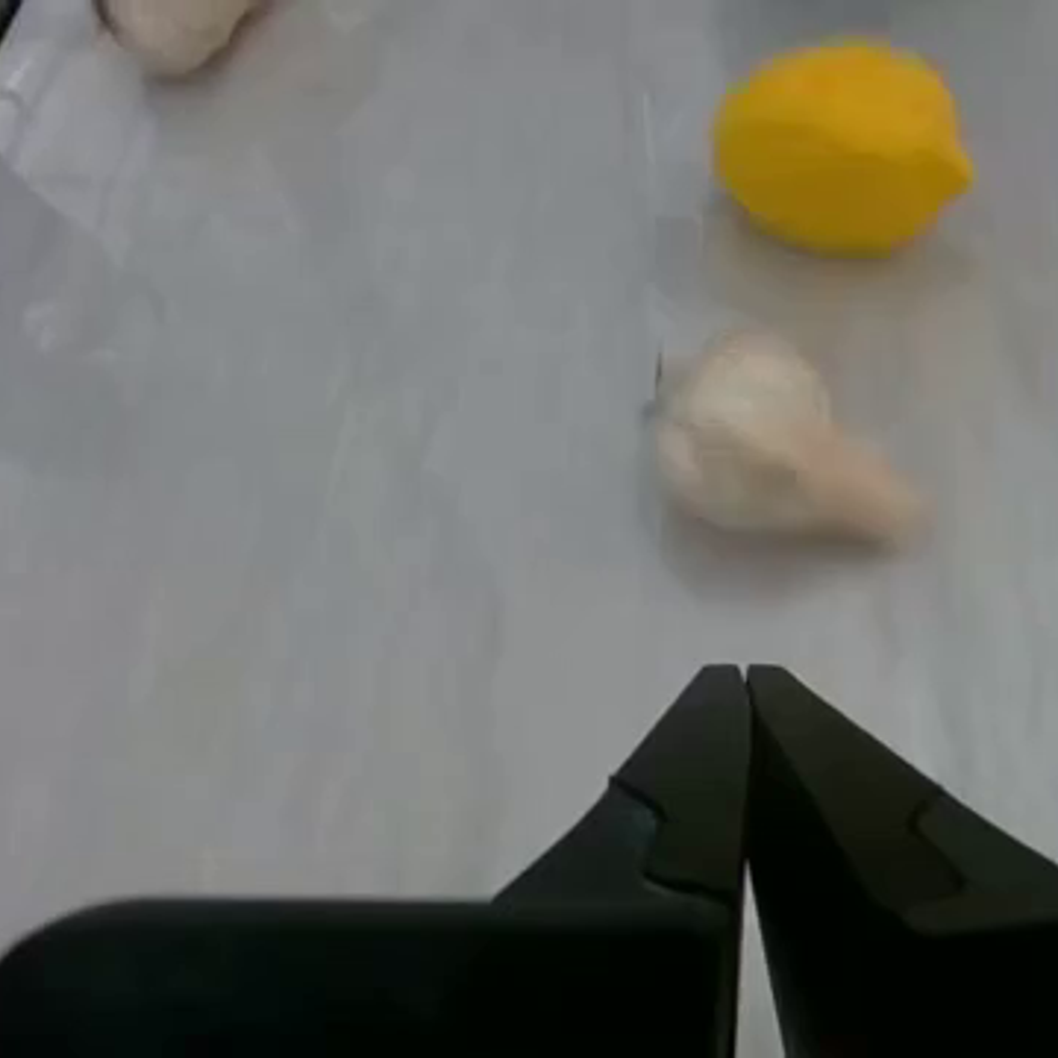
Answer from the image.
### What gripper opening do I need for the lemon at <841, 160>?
Approximately 0.057 m.

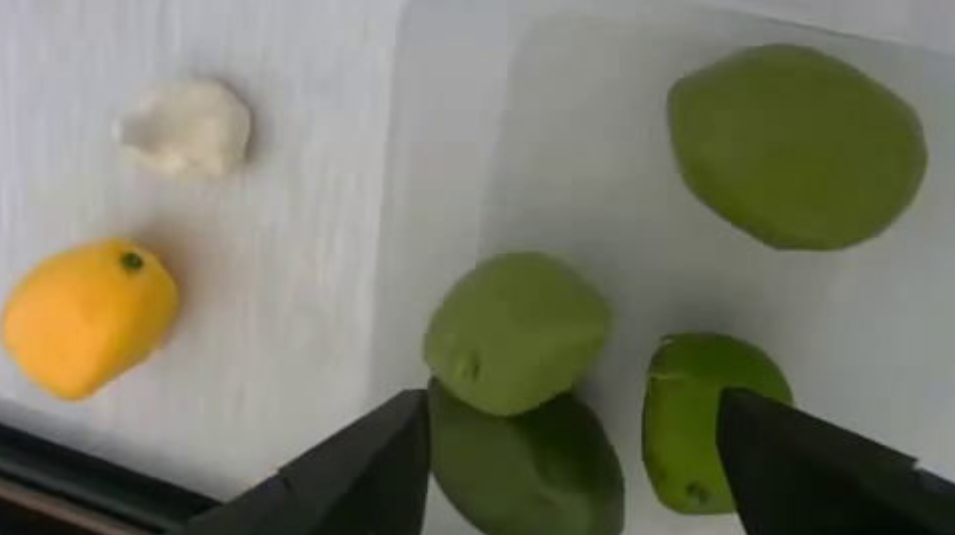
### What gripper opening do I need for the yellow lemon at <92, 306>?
Approximately 0.047 m.

